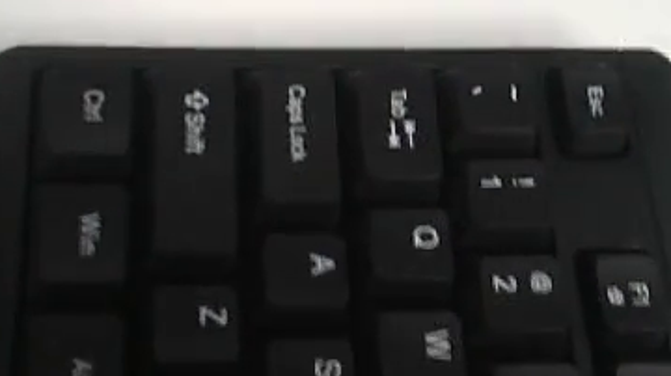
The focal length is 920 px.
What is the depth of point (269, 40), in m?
0.196
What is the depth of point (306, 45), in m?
0.196
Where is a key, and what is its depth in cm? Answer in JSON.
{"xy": [295, 97], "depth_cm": 16.9}
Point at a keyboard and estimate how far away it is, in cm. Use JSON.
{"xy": [444, 244], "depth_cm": 16.0}
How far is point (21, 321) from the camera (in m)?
0.154
